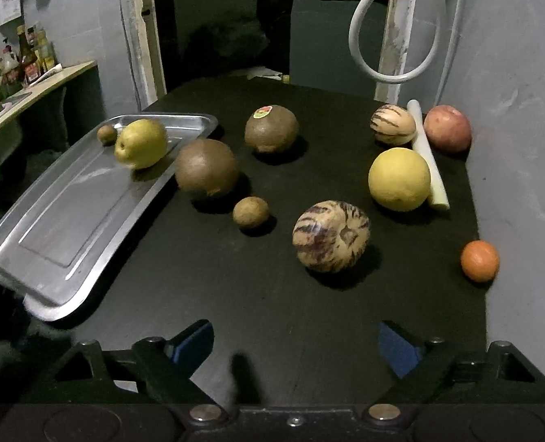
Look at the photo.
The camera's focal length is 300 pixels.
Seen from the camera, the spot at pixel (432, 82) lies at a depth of 58.7 centimeters.
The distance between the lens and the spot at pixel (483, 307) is 19.5 centimeters.
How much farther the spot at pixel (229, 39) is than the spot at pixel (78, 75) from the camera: 55.2 centimeters.
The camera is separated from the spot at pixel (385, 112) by 32.6 centimeters.
